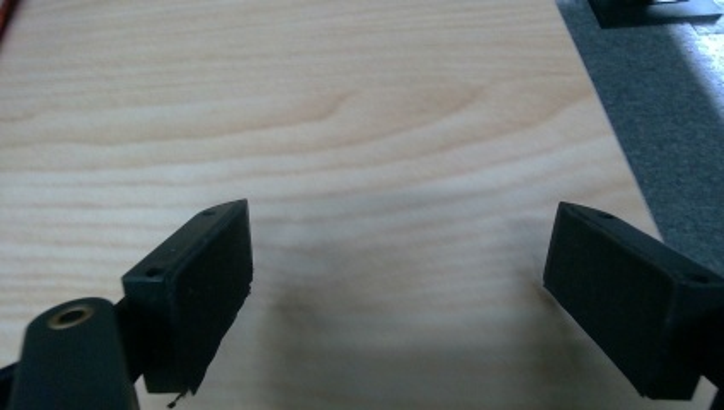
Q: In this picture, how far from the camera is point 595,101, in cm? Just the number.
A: 13.7
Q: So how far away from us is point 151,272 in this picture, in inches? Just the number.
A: 2.5
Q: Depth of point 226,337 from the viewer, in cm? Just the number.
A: 10.6
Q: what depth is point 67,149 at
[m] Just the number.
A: 0.146
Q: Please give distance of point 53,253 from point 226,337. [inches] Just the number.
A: 2.8
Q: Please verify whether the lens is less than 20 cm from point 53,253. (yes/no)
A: yes
